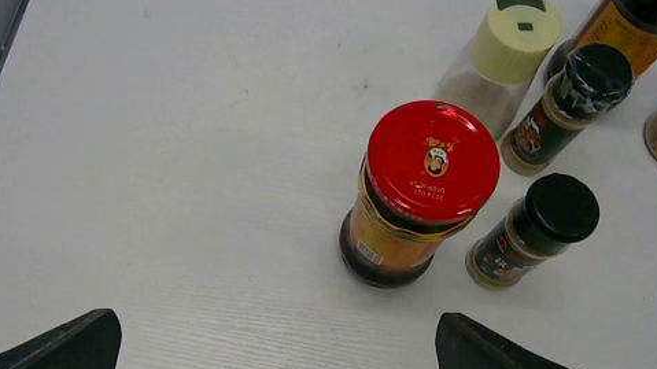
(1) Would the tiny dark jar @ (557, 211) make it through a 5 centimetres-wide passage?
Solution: yes
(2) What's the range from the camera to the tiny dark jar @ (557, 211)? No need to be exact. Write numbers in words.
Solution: twenty-eight centimetres
